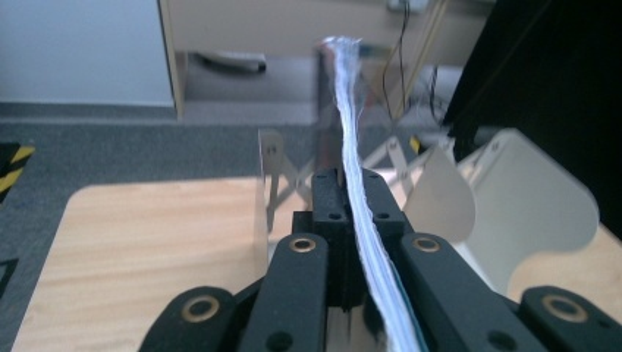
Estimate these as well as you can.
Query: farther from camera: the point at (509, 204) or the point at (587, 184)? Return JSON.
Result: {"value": "point at (587, 184)"}
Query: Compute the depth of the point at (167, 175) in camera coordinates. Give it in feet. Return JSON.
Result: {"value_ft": 4.2}
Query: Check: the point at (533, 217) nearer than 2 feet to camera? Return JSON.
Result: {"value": true}
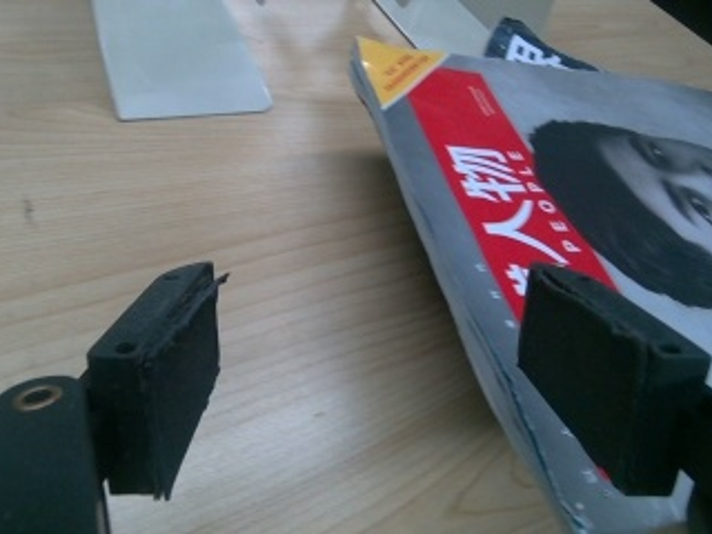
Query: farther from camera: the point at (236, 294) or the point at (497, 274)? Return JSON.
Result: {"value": "point at (236, 294)"}
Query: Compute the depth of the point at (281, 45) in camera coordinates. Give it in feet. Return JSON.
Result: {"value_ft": 1.0}
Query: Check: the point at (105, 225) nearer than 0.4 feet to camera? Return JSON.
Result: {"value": false}
